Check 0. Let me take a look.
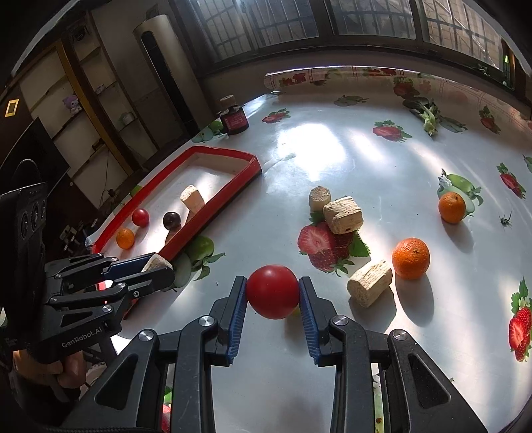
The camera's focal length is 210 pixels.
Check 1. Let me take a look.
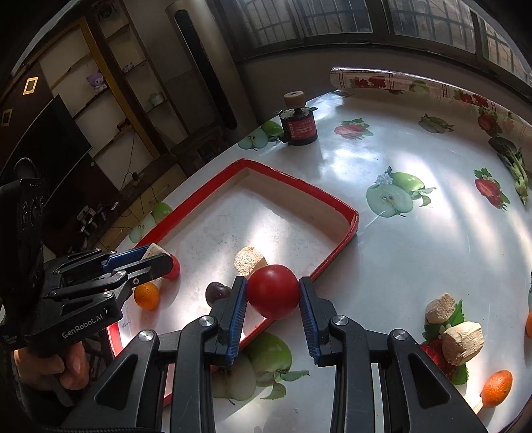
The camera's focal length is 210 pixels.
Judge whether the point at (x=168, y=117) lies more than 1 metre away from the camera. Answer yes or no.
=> yes
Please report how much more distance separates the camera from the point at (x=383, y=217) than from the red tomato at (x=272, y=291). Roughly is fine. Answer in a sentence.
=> From the viewpoint, the point at (x=383, y=217) is farther than the red tomato at (x=272, y=291) by approximately 0.09 metres.
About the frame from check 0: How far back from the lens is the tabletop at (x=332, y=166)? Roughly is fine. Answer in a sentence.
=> The tabletop at (x=332, y=166) has a depth from the camera of 0.27 metres.
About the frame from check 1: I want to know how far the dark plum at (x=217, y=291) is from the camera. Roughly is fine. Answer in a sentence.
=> The depth at the dark plum at (x=217, y=291) is 0.18 metres.
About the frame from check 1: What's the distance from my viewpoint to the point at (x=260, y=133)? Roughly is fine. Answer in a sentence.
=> The point at (x=260, y=133) appears at a camera distance of 0.36 metres.
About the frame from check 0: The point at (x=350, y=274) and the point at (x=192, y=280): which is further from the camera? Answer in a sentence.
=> In terms of distance to the camera, between the point at (x=350, y=274) and the point at (x=192, y=280) the larger belongs to the point at (x=192, y=280).
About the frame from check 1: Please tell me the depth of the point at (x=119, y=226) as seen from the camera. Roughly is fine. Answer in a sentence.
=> The point at (x=119, y=226) lies at roughly 1.38 metres from the camera.
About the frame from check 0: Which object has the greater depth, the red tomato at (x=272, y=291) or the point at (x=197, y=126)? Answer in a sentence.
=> Comparing the point at (x=197, y=126) and the red tomato at (x=272, y=291), the more distant object is the point at (x=197, y=126).
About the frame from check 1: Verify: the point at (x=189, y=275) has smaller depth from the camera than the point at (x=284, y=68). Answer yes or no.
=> yes
